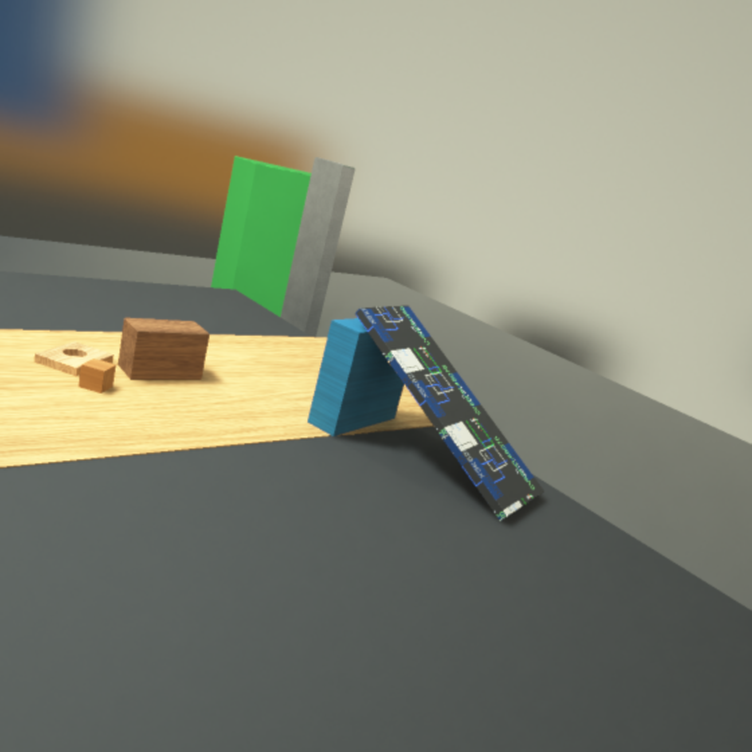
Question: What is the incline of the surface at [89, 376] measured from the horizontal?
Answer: approx. 90 deg

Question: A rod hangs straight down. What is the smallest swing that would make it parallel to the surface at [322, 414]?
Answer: approx. 0 deg

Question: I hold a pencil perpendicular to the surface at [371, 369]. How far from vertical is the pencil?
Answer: approx. 90 deg

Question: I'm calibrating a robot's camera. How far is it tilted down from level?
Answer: approx. 17 deg

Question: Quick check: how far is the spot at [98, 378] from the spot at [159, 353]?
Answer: approx. 76 millimeters

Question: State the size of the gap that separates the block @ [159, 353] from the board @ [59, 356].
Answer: approx. 8 millimeters

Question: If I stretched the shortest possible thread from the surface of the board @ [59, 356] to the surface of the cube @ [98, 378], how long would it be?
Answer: approx. 15 millimeters

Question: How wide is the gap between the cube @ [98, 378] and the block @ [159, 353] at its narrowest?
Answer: approx. 27 millimeters

